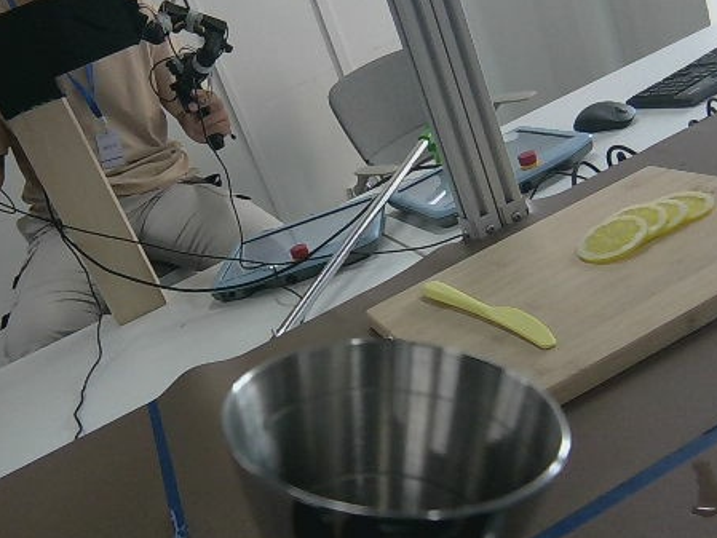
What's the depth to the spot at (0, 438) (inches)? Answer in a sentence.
The spot at (0, 438) is at a depth of 40.7 inches.
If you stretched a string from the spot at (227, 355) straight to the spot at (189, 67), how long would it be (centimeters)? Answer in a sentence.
Between the spot at (227, 355) and the spot at (189, 67), the distance is 56.9 centimeters.
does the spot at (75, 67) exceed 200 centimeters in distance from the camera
Nope.
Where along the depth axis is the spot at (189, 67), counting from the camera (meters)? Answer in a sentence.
From the viewpoint of this photo, the spot at (189, 67) is 1.298 meters away.
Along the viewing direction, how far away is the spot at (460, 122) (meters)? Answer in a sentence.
The camera is separated from the spot at (460, 122) by 0.737 meters.
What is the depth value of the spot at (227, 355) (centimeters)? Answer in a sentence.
From the viewpoint of this photo, the spot at (227, 355) is 101.0 centimeters away.
